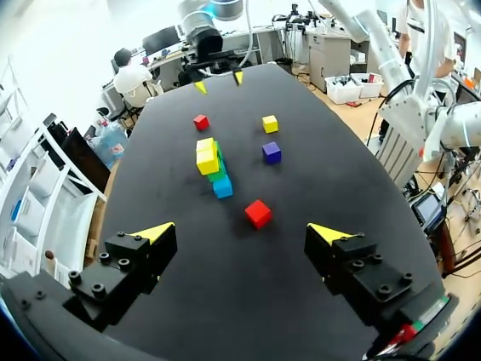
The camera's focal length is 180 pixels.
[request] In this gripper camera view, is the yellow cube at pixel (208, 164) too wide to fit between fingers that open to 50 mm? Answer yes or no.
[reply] No
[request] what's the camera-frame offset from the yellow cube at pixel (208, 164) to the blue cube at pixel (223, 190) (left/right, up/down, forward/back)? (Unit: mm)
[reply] Right by 22 mm / down by 48 mm / forward by 33 mm
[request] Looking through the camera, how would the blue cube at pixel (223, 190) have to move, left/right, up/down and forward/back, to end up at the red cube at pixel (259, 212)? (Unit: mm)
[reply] Right by 61 mm / down by 27 mm / back by 51 mm
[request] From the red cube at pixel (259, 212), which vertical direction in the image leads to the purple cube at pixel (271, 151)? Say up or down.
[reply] Up
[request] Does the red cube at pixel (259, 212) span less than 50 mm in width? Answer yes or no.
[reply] Yes
